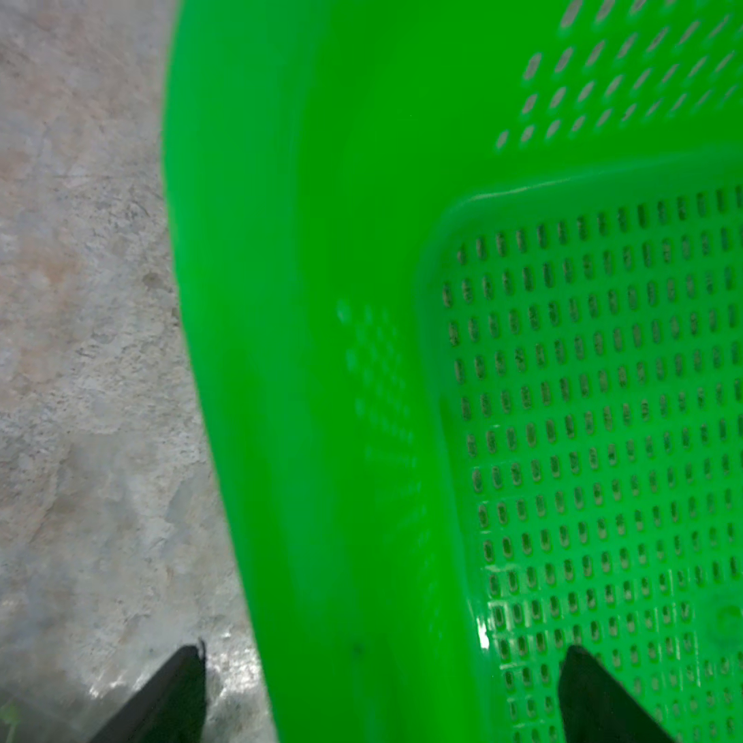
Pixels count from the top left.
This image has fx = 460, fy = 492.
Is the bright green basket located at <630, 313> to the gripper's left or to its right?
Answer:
Right
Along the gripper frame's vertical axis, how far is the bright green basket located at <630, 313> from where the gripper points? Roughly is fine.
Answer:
Up by 5 cm
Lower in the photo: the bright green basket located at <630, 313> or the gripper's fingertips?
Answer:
The gripper's fingertips
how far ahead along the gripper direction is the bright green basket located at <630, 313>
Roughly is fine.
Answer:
8 cm
